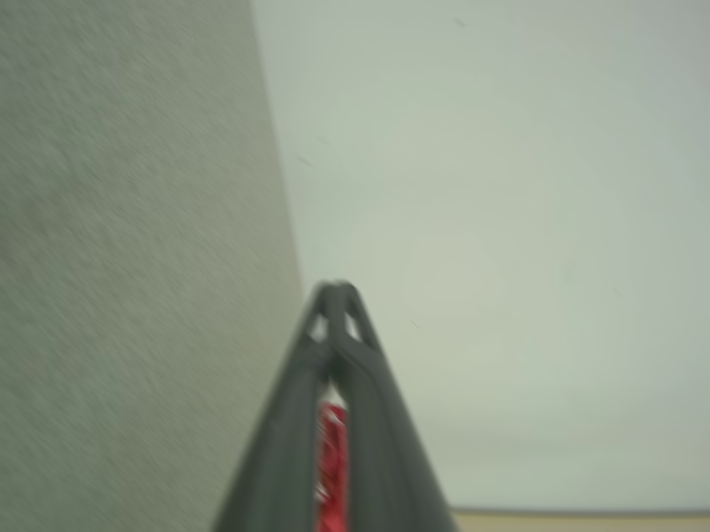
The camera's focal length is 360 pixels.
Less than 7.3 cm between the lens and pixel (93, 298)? No
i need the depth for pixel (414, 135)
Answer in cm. 55.1 cm
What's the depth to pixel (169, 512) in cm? 19.6 cm
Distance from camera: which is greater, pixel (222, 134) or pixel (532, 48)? Pixel (532, 48)
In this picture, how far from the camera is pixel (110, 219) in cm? 16.3 cm
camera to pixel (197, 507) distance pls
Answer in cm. 22.6 cm
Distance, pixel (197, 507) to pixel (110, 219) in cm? 20.0 cm
